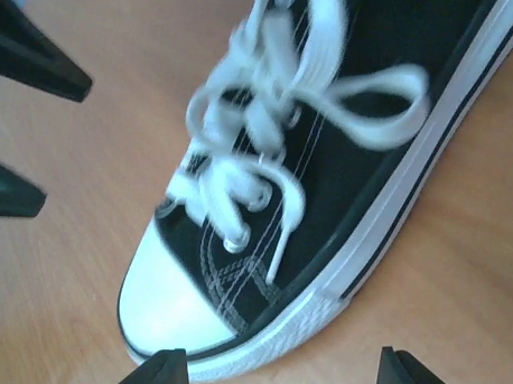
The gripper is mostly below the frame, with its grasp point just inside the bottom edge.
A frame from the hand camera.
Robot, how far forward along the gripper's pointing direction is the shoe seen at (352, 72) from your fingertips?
Close to 8.6 centimetres.
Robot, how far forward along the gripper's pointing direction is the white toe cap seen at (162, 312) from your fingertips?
Close to 6.6 centimetres.
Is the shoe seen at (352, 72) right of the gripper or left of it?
Right.
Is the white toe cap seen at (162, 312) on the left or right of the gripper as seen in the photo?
Confirmed: left.
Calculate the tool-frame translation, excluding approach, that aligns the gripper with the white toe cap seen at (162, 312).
It's 4.7 centimetres left and 3.6 centimetres down.
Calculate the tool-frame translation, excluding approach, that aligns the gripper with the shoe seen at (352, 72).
Shift 2.3 centimetres right and 5.2 centimetres up.
